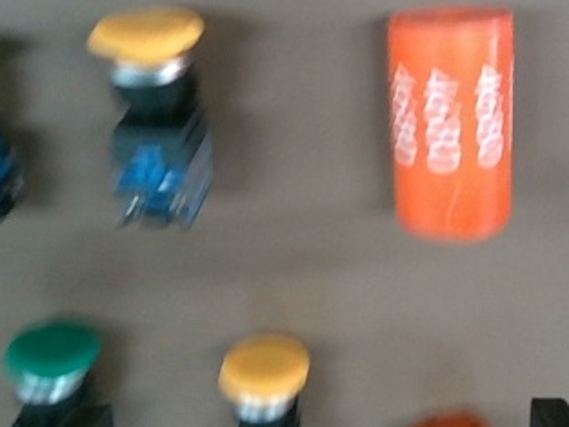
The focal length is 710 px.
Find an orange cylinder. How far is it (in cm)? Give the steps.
Position in the image: (451, 51)
Opposite edges: (391, 123), (509, 123)
Size in pixels = 509 − 391 = 118 px
Physical size ≈ 4.3 cm
Distance = focal length × physical size ÷ size in pixels = 710 × 4.3 ÷ 118 = 25.9 cm
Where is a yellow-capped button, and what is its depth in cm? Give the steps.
Position in the image: (149, 35)
Opposite edges: (89, 37), (199, 37)
Size in pixels = 199 − 89 = 110 px
Physical size ≈ 3.9 cm
Distance = focal length × physical size ÷ size in pixels = 710 × 3.9 ÷ 110 = 25.2 cm
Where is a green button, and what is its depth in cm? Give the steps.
Position in the image: (51, 351)
Opposite edges: (8, 348), (100, 348)
Size in pixels = 100 − 8 = 92 px
Physical size ≈ 3.9 cm
Distance = focal length × physical size ÷ size in pixels = 710 × 3.9 ÷ 92 = 30.1 cm
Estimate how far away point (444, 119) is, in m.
0.25
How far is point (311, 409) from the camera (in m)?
0.34
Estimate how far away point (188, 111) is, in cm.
27.4
